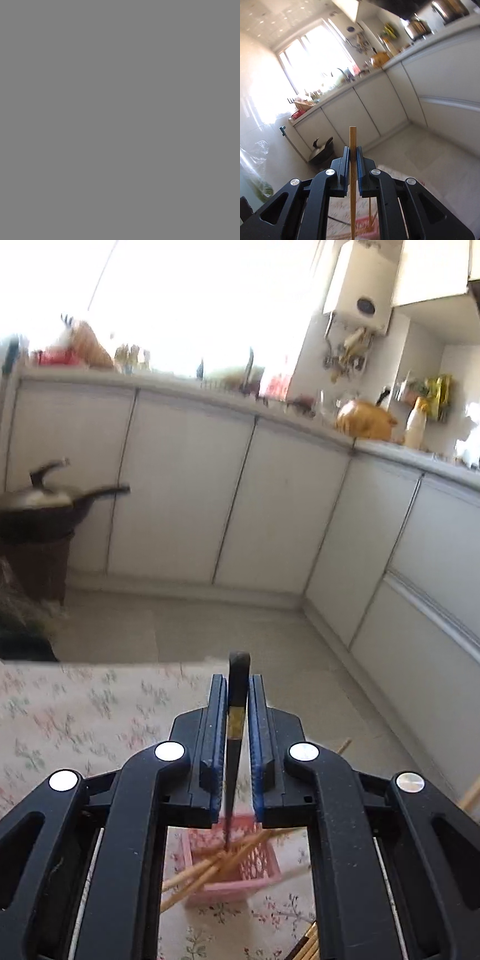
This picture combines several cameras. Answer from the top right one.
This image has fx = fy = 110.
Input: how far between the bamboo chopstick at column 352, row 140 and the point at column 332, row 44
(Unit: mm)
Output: Roughly 2023 millimeters
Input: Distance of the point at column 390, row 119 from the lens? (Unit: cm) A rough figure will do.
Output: Roughly 131 centimeters
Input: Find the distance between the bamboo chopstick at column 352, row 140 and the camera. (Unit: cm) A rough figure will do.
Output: Roughly 12 centimeters
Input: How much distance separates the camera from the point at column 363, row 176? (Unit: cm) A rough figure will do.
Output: Roughly 8 centimeters
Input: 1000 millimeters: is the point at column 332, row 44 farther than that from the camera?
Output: Yes
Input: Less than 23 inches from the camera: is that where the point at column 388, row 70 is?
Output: No
